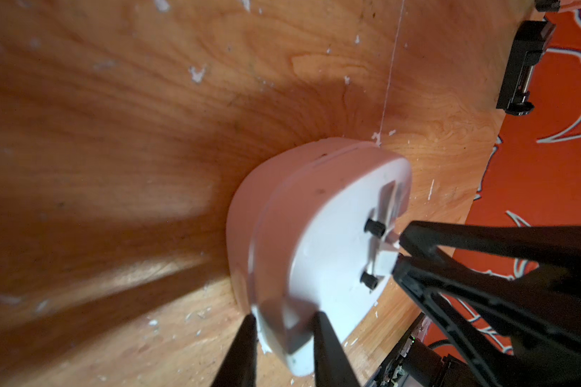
Guess how far the white alarm is from the lens. (in inches) Roughly is fine. Leave out the unit. 3
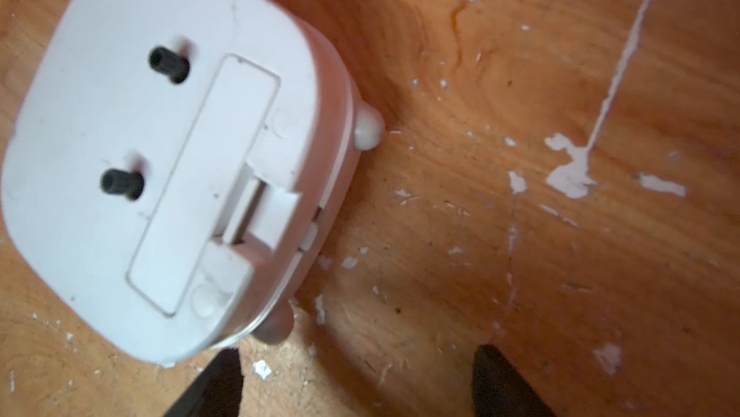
Guess how far the alarm is from the lens. (in inches) Roughly is fine. Leave out the unit. 3
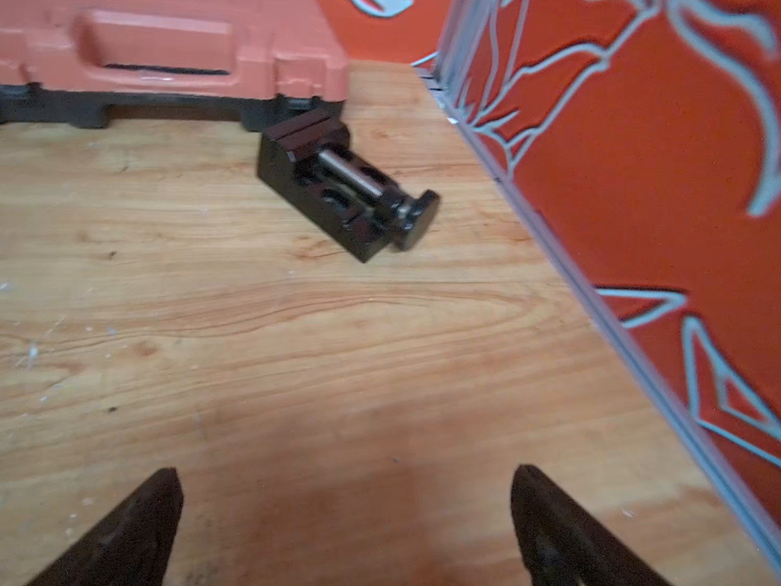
Guess how far the orange plastic case located at (129, 43) is from the lens. (in inches) Roughly is fine. Leave out the unit. 10
